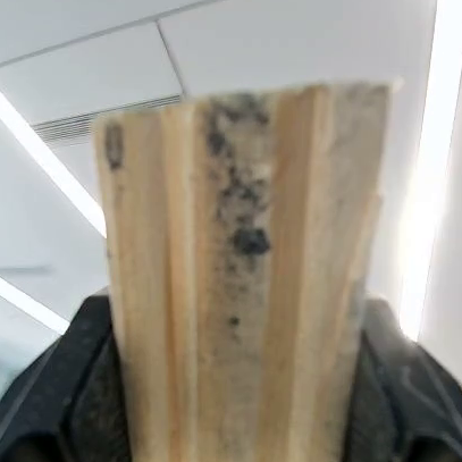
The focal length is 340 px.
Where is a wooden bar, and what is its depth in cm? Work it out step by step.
Location: (240, 200)
Edges: (110, 288), (360, 288)
Size in the image = 360 - 110 = 250 px
Real size ≈ 4.7 cm
Depth = focal length · real size / size in the image = 340 · 4.7 / 250 = 6.4 cm
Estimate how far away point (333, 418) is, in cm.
6.8
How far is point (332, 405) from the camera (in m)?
0.068
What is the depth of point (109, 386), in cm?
6.6
